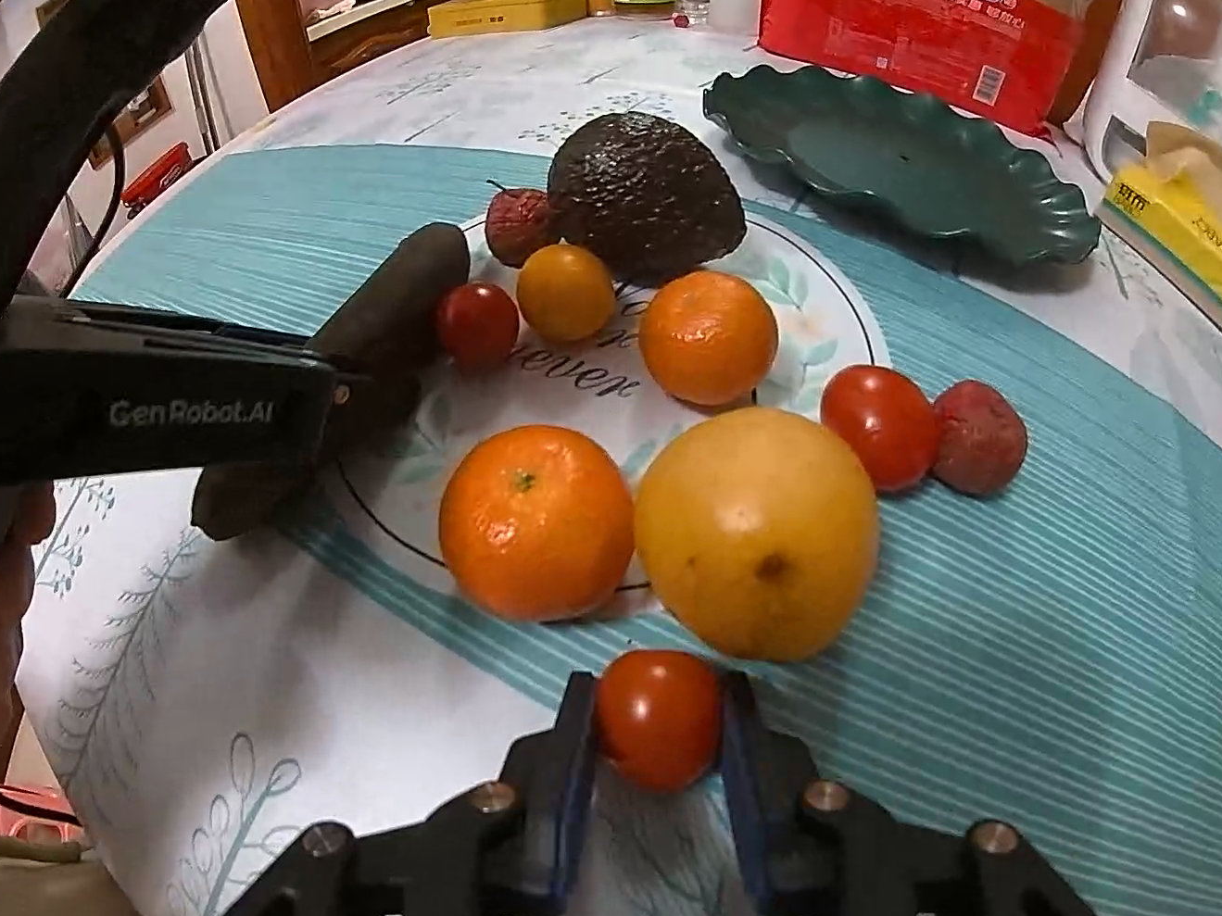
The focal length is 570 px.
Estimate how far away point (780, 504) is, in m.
0.100
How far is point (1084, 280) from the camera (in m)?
0.223
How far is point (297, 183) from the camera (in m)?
0.261
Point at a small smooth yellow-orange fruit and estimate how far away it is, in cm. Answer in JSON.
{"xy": [565, 291], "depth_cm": 15.9}
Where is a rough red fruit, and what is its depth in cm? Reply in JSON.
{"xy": [979, 450], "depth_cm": 13.7}
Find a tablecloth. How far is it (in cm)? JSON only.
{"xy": [1117, 646], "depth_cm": 13.3}
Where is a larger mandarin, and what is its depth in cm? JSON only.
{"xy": [536, 523], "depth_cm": 11.2}
